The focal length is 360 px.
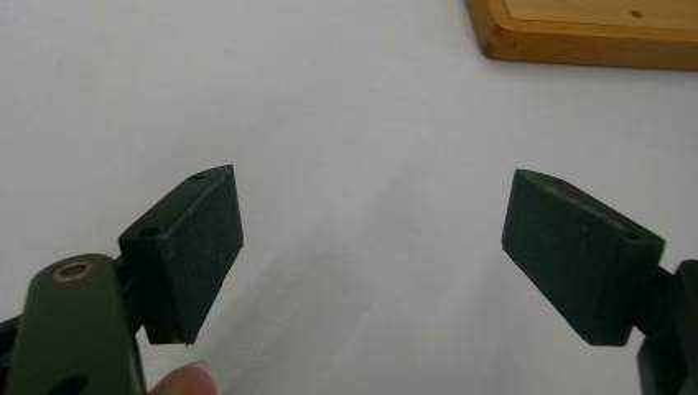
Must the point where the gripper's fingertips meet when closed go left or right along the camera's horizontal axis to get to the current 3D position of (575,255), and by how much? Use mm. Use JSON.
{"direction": "right", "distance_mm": 47}

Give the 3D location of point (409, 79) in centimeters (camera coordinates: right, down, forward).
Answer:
(3.2, -6.3, 18.9)

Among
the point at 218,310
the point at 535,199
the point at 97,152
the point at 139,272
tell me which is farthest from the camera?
the point at 97,152

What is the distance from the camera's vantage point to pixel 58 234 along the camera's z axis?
13.1cm

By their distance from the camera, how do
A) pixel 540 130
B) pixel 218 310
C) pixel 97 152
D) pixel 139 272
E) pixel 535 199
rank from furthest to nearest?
pixel 540 130, pixel 97 152, pixel 218 310, pixel 535 199, pixel 139 272

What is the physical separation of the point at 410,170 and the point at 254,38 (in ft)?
0.364

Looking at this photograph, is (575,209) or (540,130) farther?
(540,130)

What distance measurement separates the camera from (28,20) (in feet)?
0.590

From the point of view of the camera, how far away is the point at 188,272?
7.6 centimetres

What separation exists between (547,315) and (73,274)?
14.9 centimetres

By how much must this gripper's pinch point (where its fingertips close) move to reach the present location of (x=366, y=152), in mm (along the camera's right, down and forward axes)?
(3, -16, 57)

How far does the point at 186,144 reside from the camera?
156 millimetres

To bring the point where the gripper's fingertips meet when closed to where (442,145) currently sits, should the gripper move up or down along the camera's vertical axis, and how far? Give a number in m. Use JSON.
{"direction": "up", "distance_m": 0.020}

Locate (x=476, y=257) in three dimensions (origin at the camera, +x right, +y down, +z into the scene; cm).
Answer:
(5.2, 2.4, 14.5)

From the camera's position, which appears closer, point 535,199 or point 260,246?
point 535,199

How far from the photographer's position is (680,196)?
0.169m

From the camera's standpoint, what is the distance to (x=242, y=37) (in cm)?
19.1

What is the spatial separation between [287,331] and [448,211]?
0.268 feet

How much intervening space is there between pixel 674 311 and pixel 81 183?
0.184 m

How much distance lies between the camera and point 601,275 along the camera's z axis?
74 mm

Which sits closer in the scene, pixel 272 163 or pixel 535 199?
pixel 535 199

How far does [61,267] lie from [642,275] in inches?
4.51

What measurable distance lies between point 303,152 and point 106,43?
11.8 cm

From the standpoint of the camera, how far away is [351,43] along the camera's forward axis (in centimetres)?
19.7

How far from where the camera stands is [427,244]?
5.73 inches

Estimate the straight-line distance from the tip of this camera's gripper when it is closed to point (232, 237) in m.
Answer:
0.041

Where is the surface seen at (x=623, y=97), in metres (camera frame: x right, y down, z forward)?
(0.153, -0.056, 0.197)
